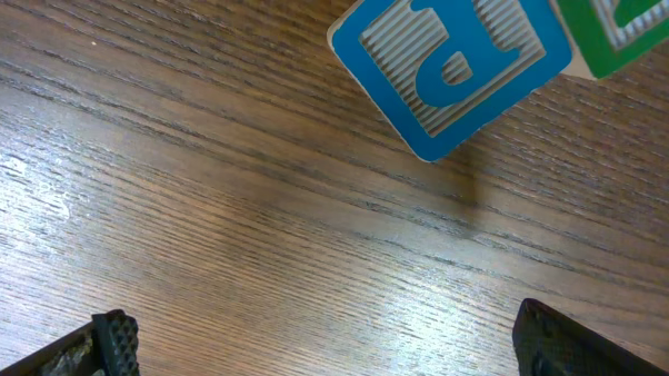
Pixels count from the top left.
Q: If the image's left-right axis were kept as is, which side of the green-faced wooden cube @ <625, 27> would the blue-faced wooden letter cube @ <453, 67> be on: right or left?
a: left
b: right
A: a
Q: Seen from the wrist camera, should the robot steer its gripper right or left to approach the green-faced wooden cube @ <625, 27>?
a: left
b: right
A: b
